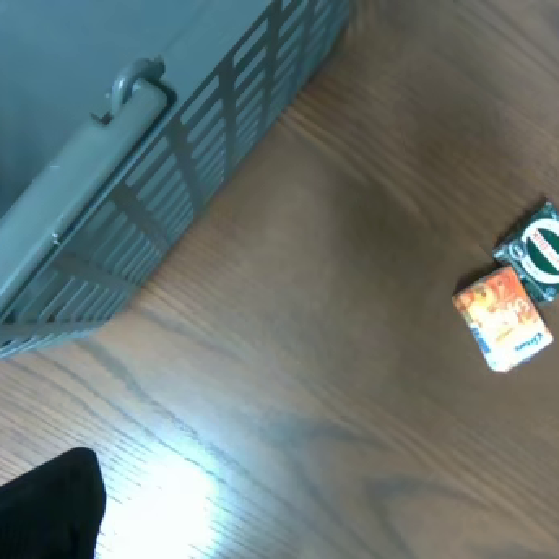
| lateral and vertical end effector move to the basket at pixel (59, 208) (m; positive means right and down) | (-0.098, -0.020) |
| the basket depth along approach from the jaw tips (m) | 0.099 |
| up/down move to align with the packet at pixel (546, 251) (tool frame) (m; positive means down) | 0.093 |
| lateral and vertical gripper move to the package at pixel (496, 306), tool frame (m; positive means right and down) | (0.116, 0.126) |
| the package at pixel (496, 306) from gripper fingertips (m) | 0.354 |
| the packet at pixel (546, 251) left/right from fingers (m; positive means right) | 0.164 |
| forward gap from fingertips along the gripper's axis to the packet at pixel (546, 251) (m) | 0.349 |
